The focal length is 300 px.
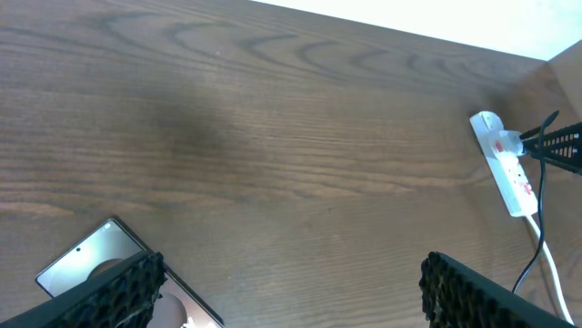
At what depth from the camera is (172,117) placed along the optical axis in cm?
36.8

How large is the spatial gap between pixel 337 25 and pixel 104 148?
0.449 meters

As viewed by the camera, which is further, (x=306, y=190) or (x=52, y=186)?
(x=306, y=190)

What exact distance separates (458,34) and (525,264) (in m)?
0.504

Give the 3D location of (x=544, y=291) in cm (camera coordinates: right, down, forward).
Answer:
(41.4, 21.0, 48.4)

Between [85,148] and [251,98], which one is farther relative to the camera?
[251,98]

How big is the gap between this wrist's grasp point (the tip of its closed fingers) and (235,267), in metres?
0.255

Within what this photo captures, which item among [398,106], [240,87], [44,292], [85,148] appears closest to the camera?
[44,292]

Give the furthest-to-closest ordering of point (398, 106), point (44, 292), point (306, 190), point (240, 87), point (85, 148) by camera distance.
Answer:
point (398, 106) > point (240, 87) > point (306, 190) > point (85, 148) > point (44, 292)

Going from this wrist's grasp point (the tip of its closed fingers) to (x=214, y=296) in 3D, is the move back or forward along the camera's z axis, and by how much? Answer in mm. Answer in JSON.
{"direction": "forward", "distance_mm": 214}

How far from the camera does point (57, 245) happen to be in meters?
0.277

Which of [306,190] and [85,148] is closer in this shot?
[85,148]

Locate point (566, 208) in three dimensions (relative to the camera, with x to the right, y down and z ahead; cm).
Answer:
(55.8, 9.0, 60.0)

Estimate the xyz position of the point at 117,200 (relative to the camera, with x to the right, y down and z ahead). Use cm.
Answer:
(-18.6, 3.9, 31.0)

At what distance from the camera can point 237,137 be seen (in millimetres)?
391

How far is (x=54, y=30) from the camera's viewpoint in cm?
35.6

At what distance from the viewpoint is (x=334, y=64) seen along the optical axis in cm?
51.3

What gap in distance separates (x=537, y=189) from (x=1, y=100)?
2.813ft

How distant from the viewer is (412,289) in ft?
1.301

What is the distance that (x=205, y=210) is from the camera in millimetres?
340

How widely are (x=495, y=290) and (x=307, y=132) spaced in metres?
0.374

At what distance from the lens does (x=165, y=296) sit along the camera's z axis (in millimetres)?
292

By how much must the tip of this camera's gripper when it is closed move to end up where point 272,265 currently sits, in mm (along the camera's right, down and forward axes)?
(-24, 84, 248)

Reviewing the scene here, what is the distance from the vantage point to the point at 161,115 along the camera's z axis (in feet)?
1.196

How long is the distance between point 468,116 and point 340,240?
0.416 metres

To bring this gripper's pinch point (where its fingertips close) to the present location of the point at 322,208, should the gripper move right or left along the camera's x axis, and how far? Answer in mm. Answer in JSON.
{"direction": "right", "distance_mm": 39}

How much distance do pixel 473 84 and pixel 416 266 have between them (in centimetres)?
46.3
